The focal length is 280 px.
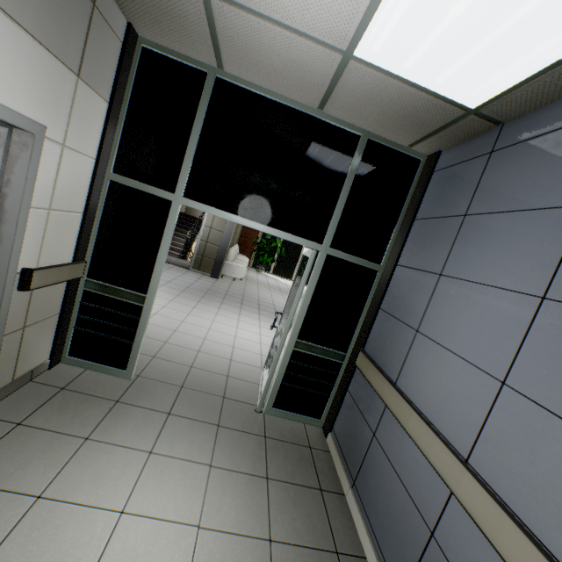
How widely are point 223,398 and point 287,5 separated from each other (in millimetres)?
3519

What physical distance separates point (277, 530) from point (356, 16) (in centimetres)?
335

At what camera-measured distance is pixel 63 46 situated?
1.86m

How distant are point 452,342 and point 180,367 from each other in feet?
10.2

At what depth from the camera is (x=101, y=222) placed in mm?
2812

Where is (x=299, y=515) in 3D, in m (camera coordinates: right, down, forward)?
(0.14, 1.82, 2.19)

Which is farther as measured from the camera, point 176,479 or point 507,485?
point 176,479

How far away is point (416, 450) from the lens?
192 cm

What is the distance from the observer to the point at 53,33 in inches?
69.2

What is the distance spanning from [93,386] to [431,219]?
143 inches

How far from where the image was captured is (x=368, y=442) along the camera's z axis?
2.47 metres

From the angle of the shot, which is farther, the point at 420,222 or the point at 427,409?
the point at 420,222

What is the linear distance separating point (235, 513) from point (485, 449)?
5.60ft

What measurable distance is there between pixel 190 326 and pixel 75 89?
12.3 ft

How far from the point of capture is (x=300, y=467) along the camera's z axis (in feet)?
8.74

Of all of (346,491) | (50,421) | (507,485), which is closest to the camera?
(507,485)

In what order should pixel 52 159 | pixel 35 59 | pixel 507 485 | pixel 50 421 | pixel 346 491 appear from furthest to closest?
pixel 346 491 > pixel 50 421 > pixel 52 159 > pixel 35 59 > pixel 507 485

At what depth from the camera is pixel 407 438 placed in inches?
80.0

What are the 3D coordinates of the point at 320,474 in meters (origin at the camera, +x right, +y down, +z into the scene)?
(0.37, 1.83, 2.66)

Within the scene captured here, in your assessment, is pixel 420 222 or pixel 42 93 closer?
pixel 42 93

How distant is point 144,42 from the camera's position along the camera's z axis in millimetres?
2561

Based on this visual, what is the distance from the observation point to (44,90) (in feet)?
5.97

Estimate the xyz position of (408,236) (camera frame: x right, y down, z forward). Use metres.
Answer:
(1.30, -0.45, 2.87)
